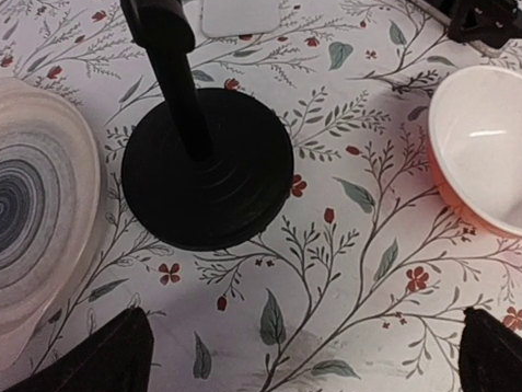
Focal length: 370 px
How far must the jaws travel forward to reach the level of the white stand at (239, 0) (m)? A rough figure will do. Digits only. 0.28
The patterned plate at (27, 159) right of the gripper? No
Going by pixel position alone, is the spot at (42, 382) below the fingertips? Yes
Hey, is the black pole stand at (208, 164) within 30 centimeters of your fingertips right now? Yes
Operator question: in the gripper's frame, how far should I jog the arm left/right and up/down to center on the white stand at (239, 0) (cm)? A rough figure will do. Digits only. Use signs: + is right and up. -6, 7
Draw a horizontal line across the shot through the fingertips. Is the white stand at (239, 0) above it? Yes
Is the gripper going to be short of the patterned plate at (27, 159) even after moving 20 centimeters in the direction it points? No
